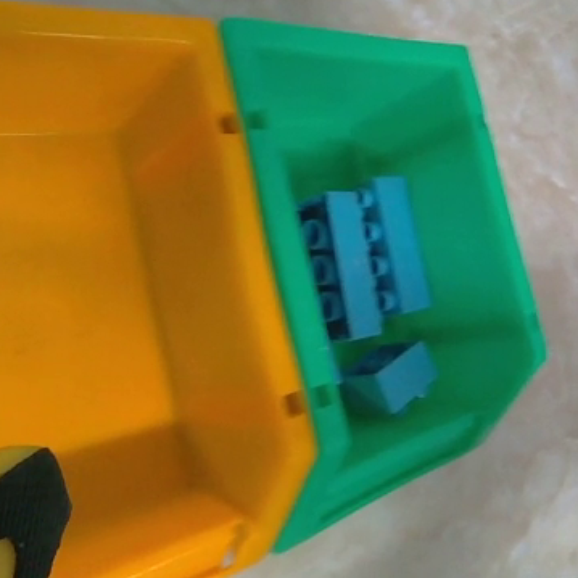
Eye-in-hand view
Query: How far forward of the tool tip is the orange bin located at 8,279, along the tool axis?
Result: ~0.120 meters
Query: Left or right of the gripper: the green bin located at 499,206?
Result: right
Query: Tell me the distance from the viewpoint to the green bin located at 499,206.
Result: ~0.269 meters
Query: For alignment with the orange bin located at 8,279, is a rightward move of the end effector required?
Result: nope
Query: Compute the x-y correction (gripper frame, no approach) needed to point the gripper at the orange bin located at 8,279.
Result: left 0.125 meters; down 0.032 meters
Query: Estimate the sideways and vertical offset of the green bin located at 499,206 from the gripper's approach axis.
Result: right 0.054 meters; down 0.029 meters
